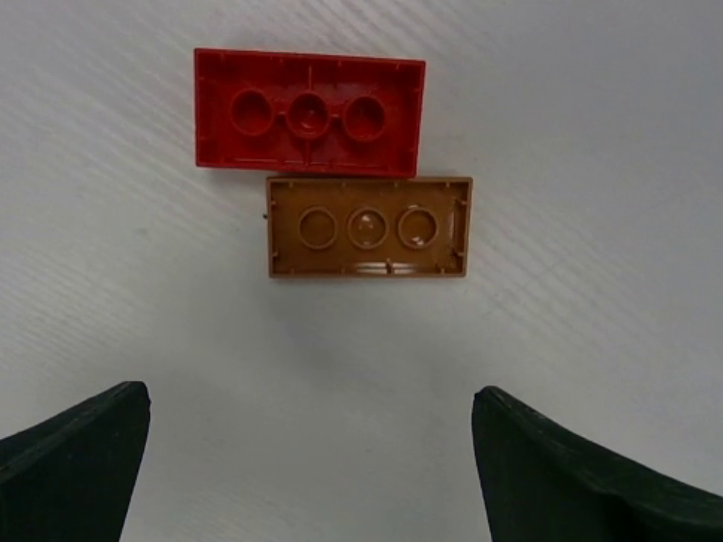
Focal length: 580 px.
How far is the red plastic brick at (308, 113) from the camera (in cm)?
16.1
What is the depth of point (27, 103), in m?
0.176
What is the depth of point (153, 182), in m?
0.185
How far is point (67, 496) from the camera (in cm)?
10.6
